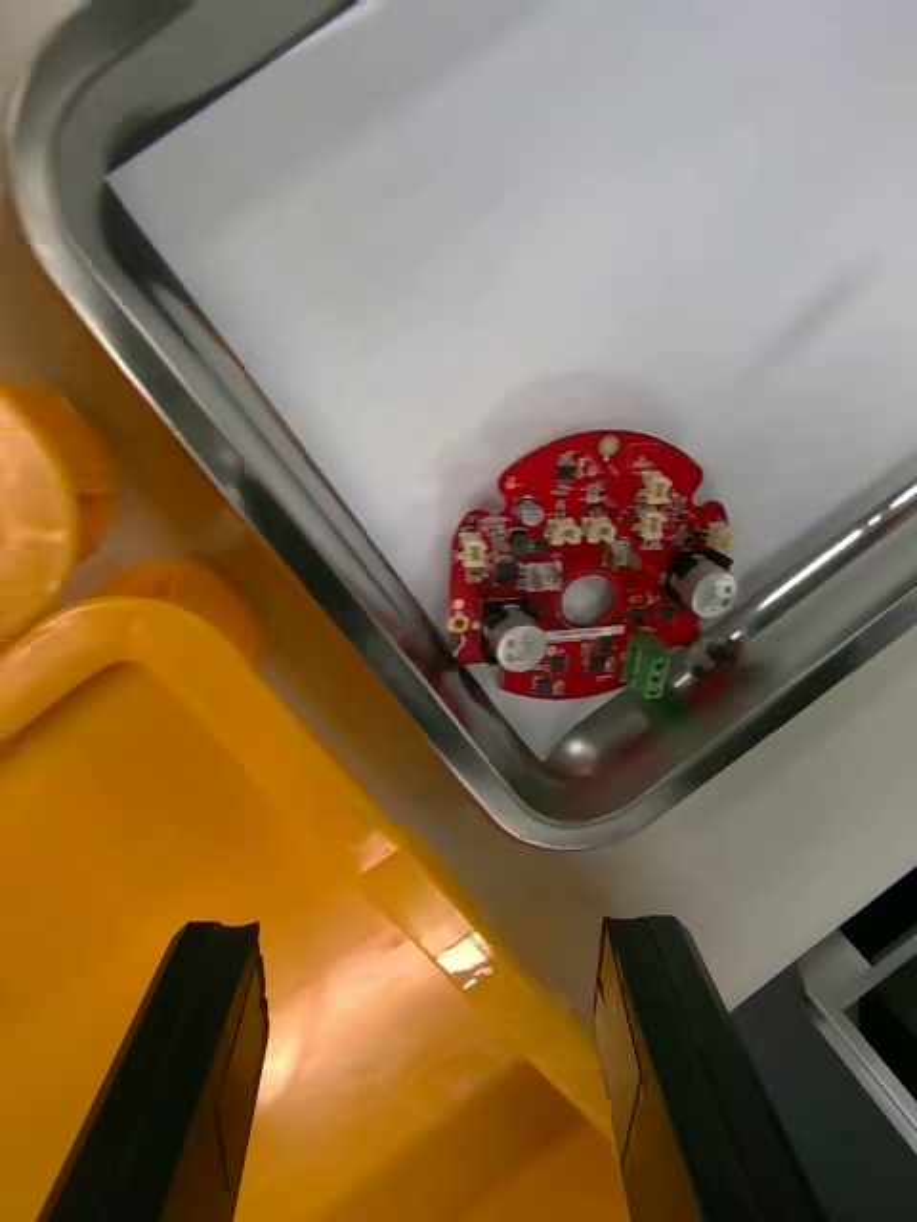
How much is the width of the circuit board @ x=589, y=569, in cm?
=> 8.6 cm
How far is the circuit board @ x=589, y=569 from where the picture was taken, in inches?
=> 9.1 in
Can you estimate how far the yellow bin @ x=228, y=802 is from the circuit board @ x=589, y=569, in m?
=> 0.136 m
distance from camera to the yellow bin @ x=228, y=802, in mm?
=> 240 mm
